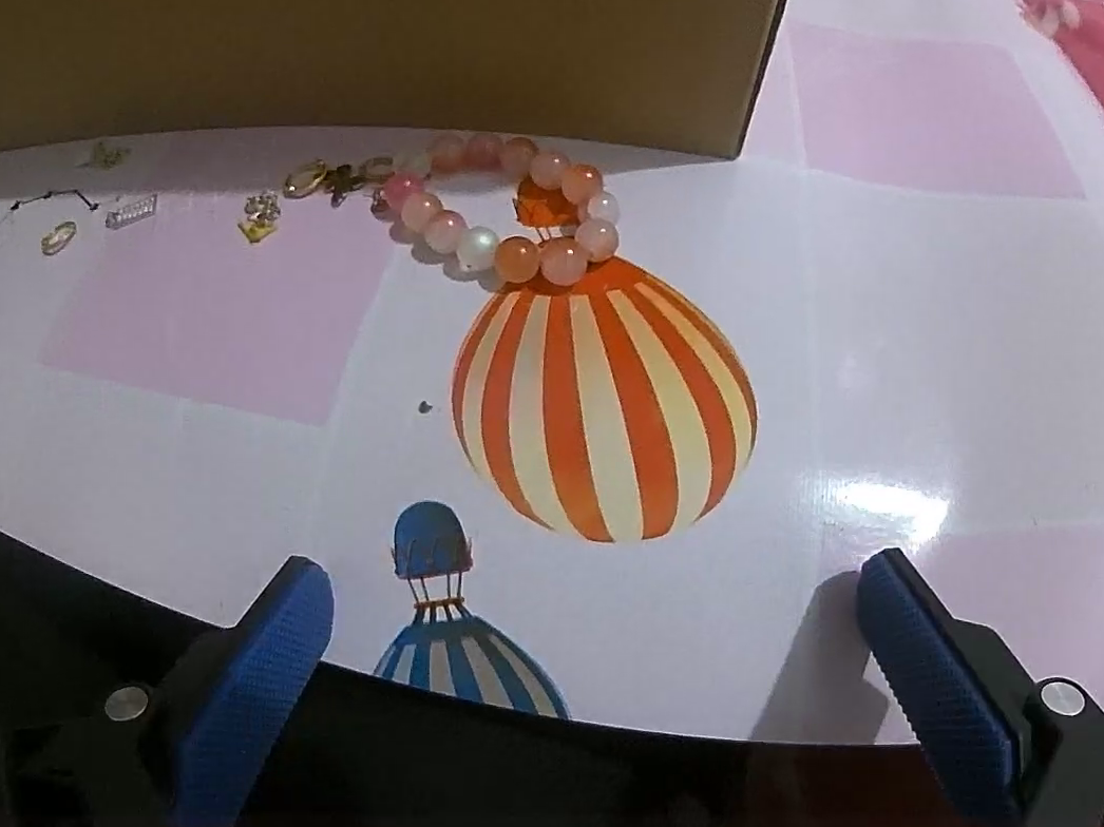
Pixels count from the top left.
Measuring how far the printed striped balloon at [602, 401] is from the small charm at [145, 206], with the tape's end hooked on the printed striped balloon at [602, 401], which way does the tape run across the photo: left or right?

left

If the printed striped balloon at [602, 401] were mistakenly moved to exactly where the small charm at [145, 206] is, would it shift to the left or right?

left

